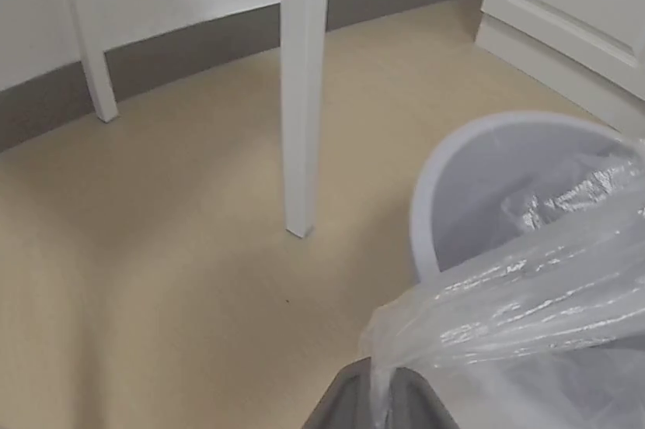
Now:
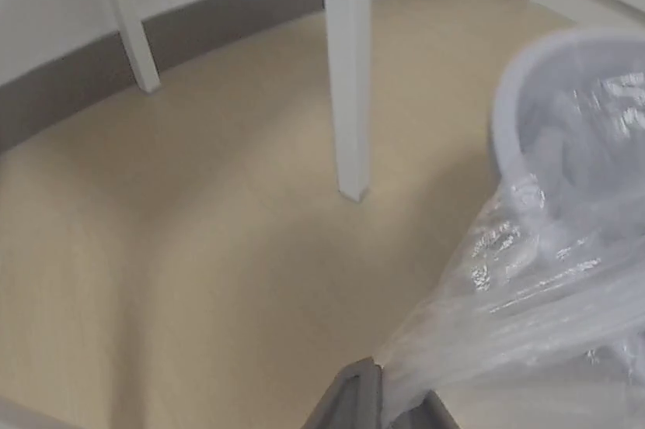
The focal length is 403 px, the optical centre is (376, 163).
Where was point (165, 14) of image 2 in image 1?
[127, 46]
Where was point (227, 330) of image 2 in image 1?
[181, 356]
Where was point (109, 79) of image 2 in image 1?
[67, 105]
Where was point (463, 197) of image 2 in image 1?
[400, 237]
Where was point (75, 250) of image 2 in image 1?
[35, 275]
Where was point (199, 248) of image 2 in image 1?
[155, 279]
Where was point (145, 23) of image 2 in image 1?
[107, 54]
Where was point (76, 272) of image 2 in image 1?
[36, 297]
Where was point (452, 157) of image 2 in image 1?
[392, 198]
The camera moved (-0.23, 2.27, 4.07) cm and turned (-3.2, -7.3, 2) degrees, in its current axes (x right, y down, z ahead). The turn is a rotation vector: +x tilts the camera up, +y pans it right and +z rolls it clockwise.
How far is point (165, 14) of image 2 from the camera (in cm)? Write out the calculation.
In image 1: (127, 46)
Lens distortion: too large to triangulate
Estimated depth ≈ 54.4 cm
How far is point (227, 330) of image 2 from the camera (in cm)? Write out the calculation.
In image 1: (181, 356)
Lens distortion: too large to triangulate
Estimated depth ≈ 32.4 cm
